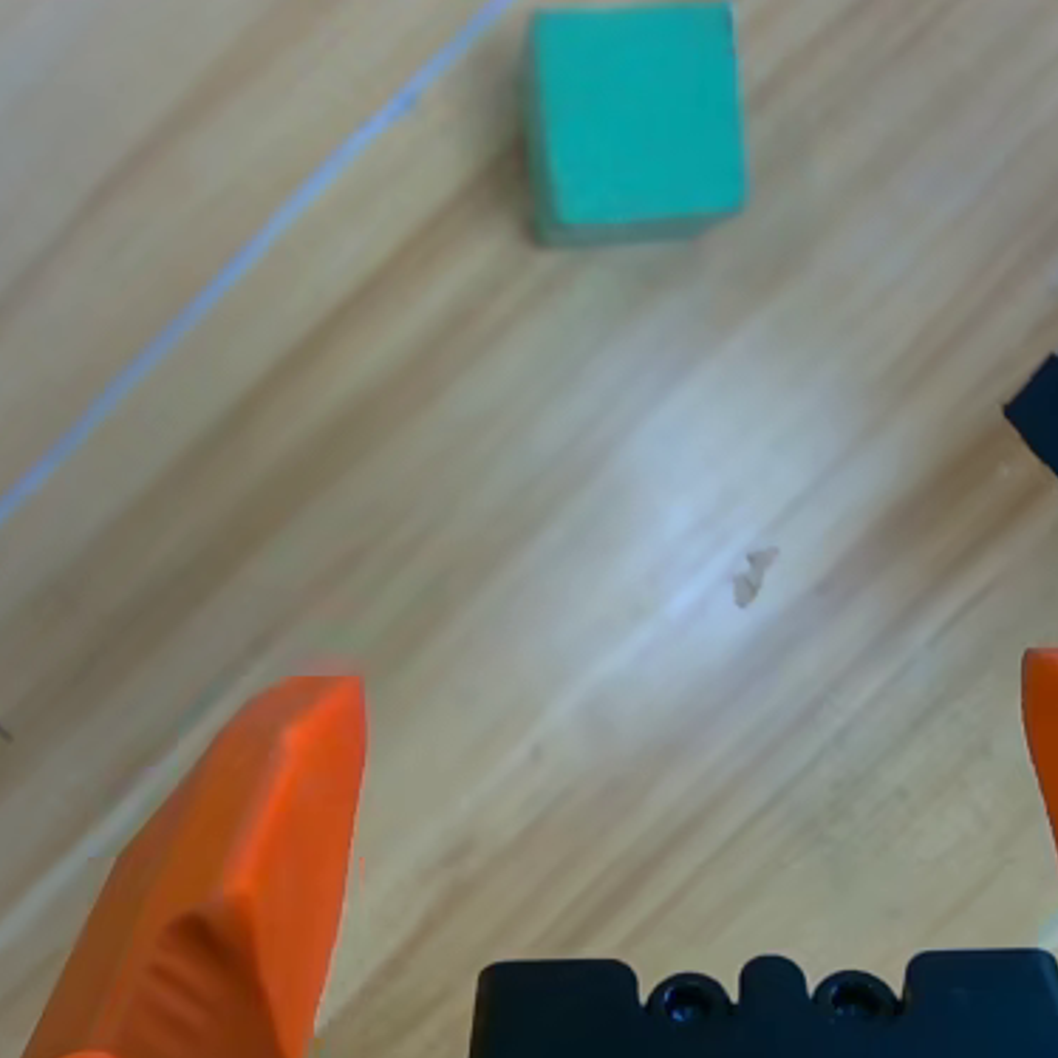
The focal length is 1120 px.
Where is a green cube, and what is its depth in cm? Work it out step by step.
Position in the image: (632, 120)
Edges: (526, 129), (741, 117)
Apparent size = √((741 − 526)² + (129 − 117)²) = 215 px
Physical size ≈ 4.3 cm
Depth = focal length × physical size / apparent size = 1120 × 4.3 / 215 = 22.4 cm
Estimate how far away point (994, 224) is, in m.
0.278
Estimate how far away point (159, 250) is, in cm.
24.6
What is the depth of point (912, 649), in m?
0.300
